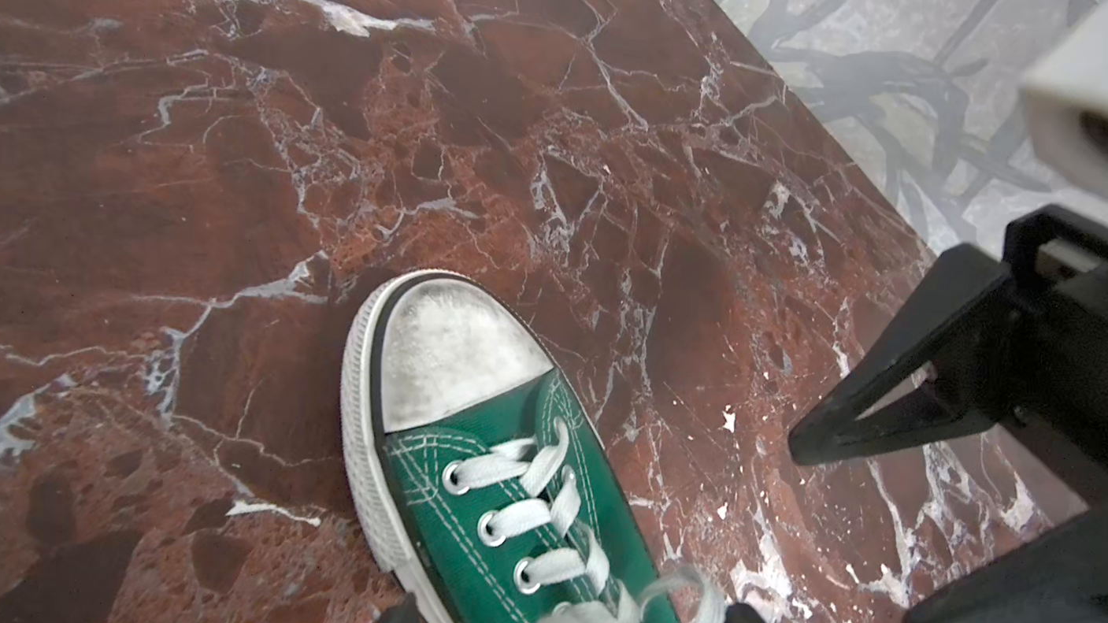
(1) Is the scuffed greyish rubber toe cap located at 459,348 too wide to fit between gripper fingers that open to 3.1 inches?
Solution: no
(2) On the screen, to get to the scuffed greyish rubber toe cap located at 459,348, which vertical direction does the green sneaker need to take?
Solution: up
